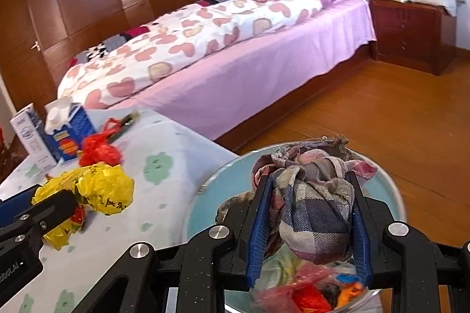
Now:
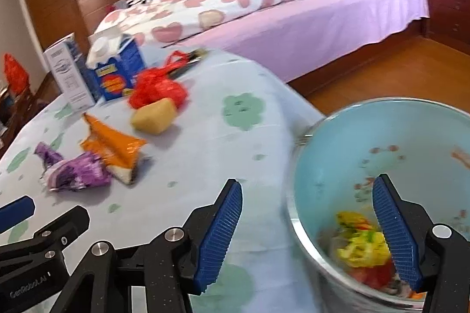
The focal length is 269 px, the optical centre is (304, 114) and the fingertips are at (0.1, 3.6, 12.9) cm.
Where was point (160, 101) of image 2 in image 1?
[98, 164]
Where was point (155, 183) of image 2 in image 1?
[97, 229]
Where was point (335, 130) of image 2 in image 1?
[230, 179]
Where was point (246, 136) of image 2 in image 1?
[157, 189]
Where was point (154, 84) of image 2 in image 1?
[95, 149]
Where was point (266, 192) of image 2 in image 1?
[165, 234]
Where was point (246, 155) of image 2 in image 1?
[154, 205]
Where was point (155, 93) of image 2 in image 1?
[96, 156]
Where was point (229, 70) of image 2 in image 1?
[153, 131]
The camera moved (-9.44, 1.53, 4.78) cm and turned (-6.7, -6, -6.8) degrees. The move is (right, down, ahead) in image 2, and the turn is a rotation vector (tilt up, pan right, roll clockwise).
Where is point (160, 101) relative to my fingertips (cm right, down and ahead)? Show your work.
Match in image 1: (98, 164)
Lens distortion: too large to triangulate
Depth ≈ 25.4 cm
Right of the camera ≈ -15.1 cm
Down from the camera ≈ -1.3 cm
From the fingertips = (right, down, depth) − fingertips = (-15.1, -1.3, 25.4) − (0.1, 3.6, 12.9) = (-15.2, -4.9, 12.5) cm
Is that point where the fingertips would close? no
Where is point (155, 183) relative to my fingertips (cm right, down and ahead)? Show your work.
Match in image 1: (97, 229)
Lens distortion: too large to triangulate
Depth ≈ 21.1 cm
Right of the camera ≈ -13.5 cm
Down from the camera ≈ 6.3 cm
From the fingertips = (right, down, depth) − fingertips = (-13.5, 6.3, 21.1) − (0.1, 3.6, 12.9) = (-13.6, 2.7, 8.2) cm
Is that point where the fingertips would close? no
